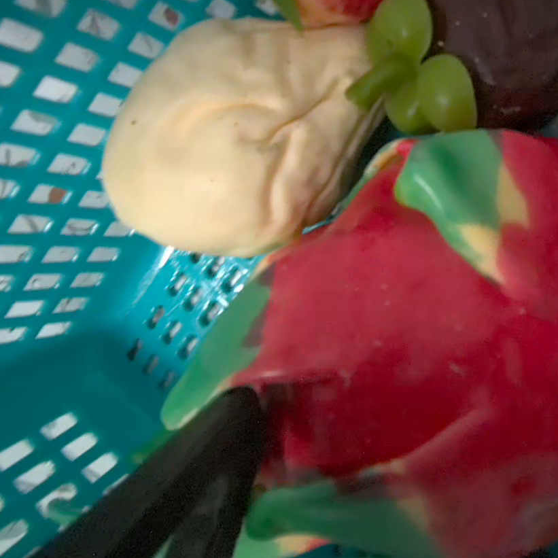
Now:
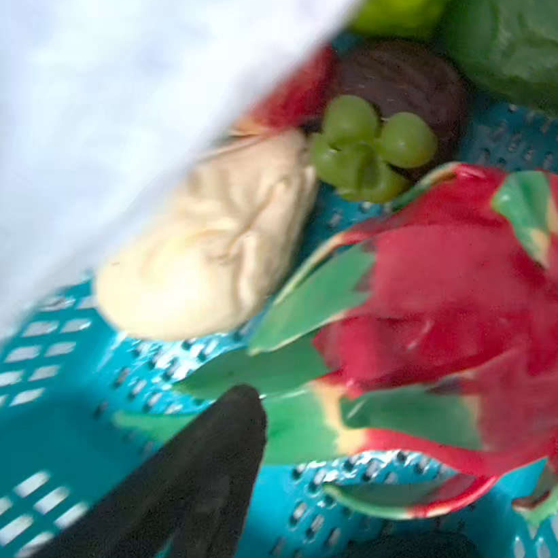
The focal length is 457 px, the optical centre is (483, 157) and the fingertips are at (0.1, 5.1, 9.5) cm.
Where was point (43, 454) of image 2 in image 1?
[71, 394]
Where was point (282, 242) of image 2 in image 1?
[337, 150]
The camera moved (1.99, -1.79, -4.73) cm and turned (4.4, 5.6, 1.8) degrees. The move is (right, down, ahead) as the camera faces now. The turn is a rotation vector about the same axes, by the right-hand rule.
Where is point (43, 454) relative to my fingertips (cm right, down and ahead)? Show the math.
Same point in image 1: (71, 394)
Lens distortion: small
Without the rotation = (71, 394) rotated by (-4.4, -5.6, -1.8) degrees = (-32, 485)
Parallax in x = -32 - 43 = -75 px
Pixels from centre = -32 - 483 = -515 px
Depth = (focal length * move right - pixels from centre * move ahead) / parallax = (457 * 1.99 - (-515) * (-4.73)) / (-75) = (909.43 - 2435.95) / (-75) = -1526.52 / (-75) = 20.4 cm
Right of the camera ≈ -19.7 cm
Down from the camera ≈ 12.4 cm
Offset = (right, down, depth) - fingertips = (-19.7, 12.4, 20.4) - (0.1, 5.1, 9.5) = (-19.8, 7.3, 10.9) cm
Is that point where the fingertips would close? no
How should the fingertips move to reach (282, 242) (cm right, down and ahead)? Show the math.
Same point in image 1: (337, 150)
Lens distortion: small, but non-square pixels can throw off triangulation
Depth ≈ 20.9 cm
Right of the camera ≈ -9.2 cm
Down from the camera ≈ 3.6 cm
Offset = (right, down, depth) - fingertips = (-9.2, 3.6, 20.9) - (0.1, 5.1, 9.5) = (-9.3, -1.5, 11.4) cm
Is that point where the fingertips would close? no
